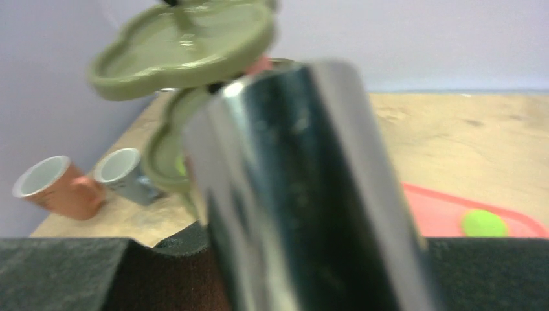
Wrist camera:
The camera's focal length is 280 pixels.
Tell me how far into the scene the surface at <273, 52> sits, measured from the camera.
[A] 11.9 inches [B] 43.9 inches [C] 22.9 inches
C
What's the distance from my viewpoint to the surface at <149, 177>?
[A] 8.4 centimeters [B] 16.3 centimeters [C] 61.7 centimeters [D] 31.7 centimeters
D
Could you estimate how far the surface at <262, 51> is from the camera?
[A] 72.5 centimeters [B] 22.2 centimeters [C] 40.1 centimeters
B
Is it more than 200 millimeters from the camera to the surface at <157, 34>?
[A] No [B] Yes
B
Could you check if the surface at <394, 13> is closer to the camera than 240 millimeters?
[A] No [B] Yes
A
